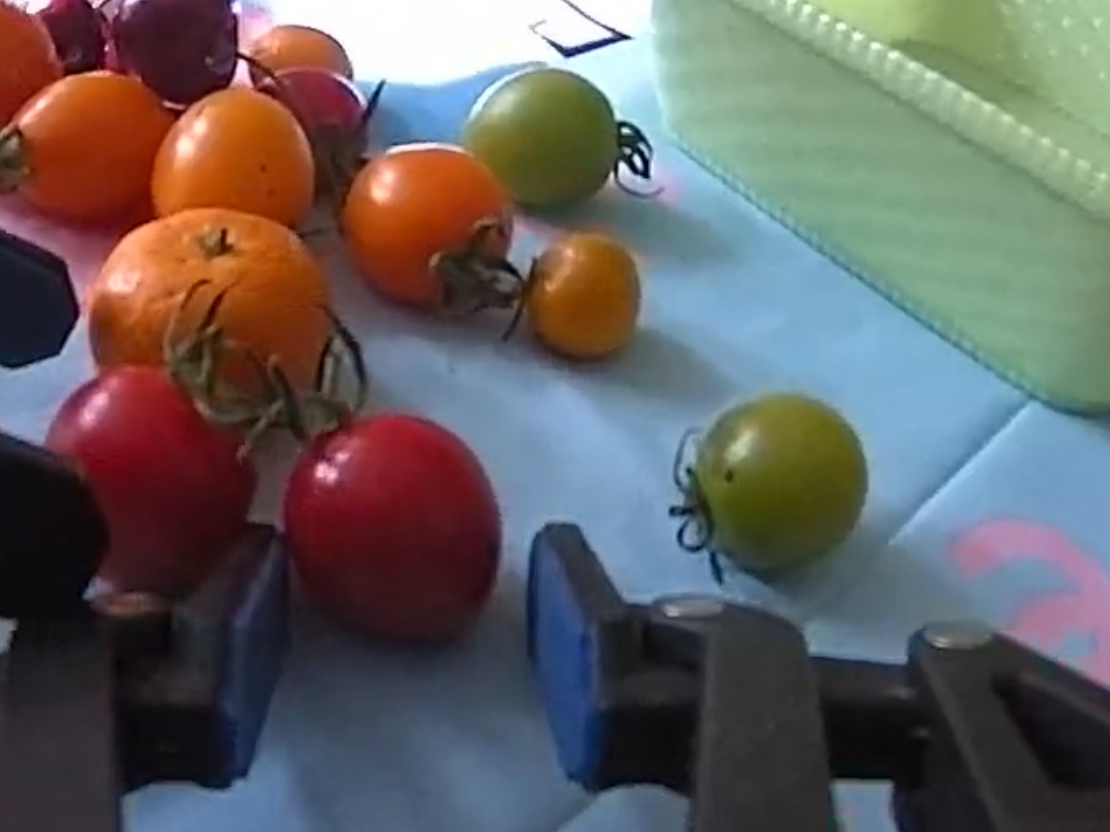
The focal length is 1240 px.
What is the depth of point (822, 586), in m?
0.17
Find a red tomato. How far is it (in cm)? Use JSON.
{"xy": [389, 503], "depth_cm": 14.1}
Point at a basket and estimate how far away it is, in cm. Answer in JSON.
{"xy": [995, 33], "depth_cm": 34.1}
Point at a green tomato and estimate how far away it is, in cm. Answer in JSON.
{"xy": [775, 482], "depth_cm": 16.5}
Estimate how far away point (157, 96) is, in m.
0.24
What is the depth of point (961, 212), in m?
0.21
